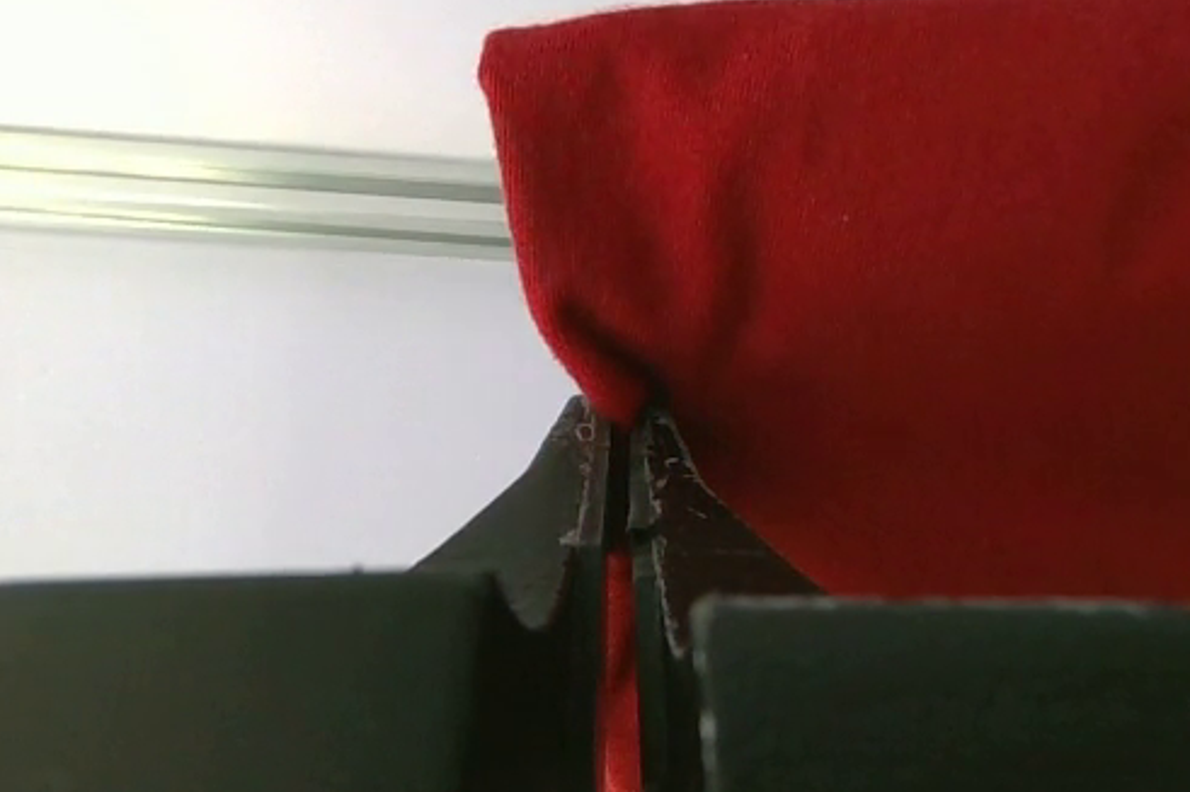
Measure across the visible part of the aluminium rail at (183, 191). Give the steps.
Physical size ~ 3.9 cm
Opposite edges: (181, 237), (186, 140)
Apparent size = sqrt((186 - 181)**2 + (237 - 140)**2) = 97 px
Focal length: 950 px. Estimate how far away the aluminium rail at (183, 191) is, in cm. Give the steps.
Distance = focal length * physical size / apparent size = 950 * 3.9 / 97 = 38.2 cm
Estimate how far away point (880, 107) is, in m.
0.119
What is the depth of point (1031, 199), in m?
0.118
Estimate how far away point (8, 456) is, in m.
0.338
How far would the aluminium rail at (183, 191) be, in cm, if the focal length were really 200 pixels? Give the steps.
Distance = focal length * physical size / apparent size = 200 * 3.9 / 97 = 8.0 cm
